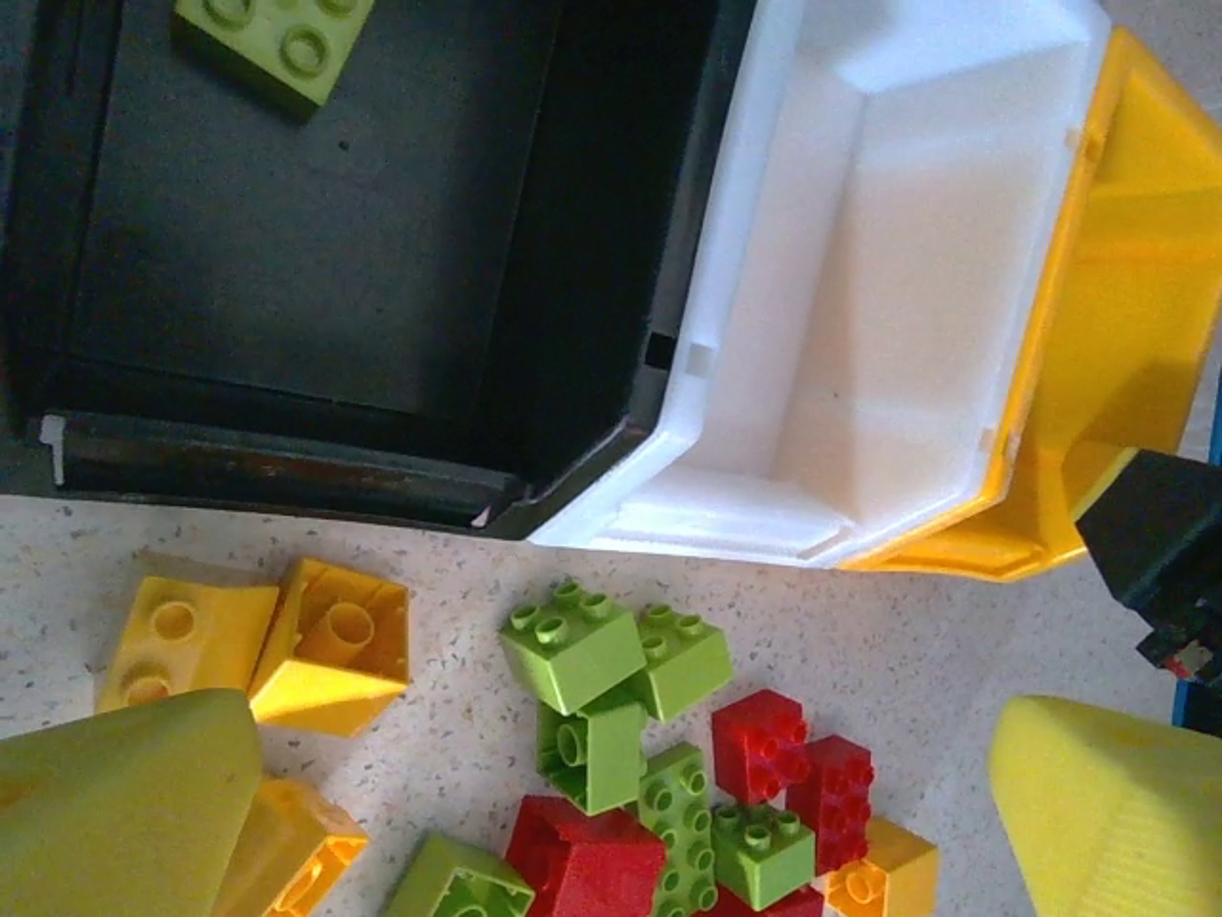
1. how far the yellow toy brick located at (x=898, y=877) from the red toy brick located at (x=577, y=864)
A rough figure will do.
About 7 inches.
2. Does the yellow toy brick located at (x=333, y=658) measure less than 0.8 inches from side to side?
No.
